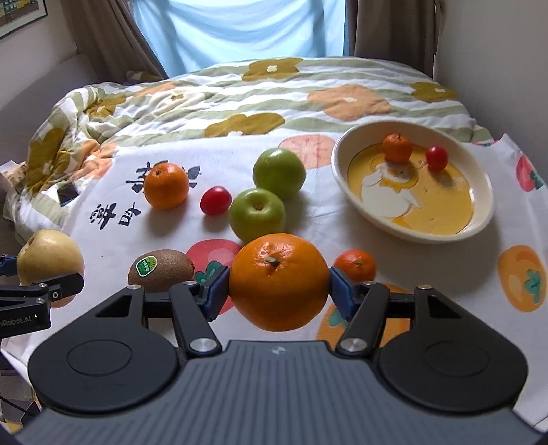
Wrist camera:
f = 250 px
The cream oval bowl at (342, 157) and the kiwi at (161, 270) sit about 0.224 m from each other.
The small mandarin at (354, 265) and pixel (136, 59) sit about 1.834 m from each other.
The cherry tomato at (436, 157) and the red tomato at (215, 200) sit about 0.269 m from each other.
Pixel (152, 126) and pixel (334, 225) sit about 0.896 m from each other.
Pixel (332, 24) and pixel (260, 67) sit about 0.610 m from each other.
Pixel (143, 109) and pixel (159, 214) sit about 0.913 m from each other.
